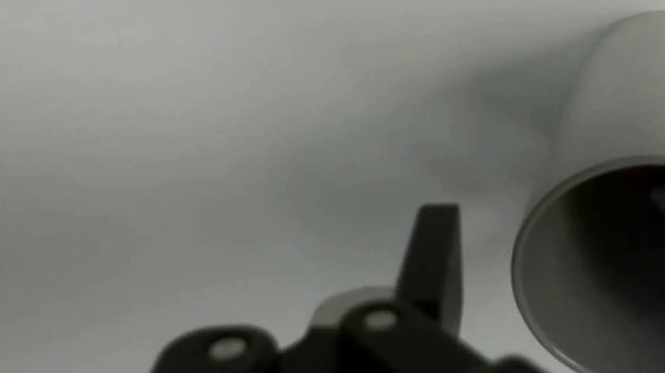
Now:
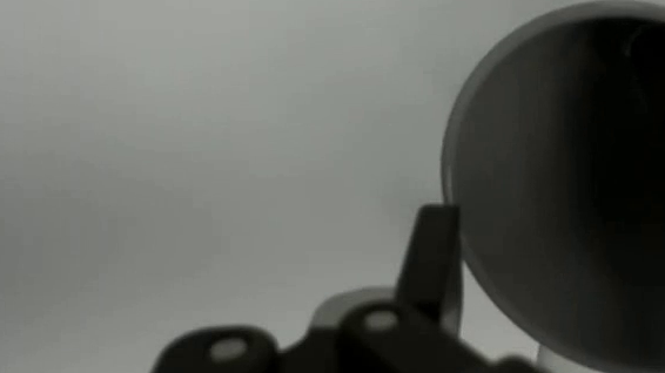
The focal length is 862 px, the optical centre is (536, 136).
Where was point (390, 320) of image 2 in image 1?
on the gripper
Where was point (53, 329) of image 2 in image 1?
out of view
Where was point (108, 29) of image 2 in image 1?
[114, 198]
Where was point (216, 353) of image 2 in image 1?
on the gripper
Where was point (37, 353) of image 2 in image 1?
out of view
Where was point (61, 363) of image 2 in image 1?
out of view
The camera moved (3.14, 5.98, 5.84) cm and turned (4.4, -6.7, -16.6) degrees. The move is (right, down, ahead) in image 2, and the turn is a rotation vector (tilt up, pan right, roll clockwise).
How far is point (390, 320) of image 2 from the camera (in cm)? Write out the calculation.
Match in image 1: it moves with the camera, so can't triangulate
Estimated depth ≈ 11.5 cm
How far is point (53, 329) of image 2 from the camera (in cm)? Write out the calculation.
Match in image 1: out of view, so can't triangulate
Estimated depth ≈ 49.9 cm
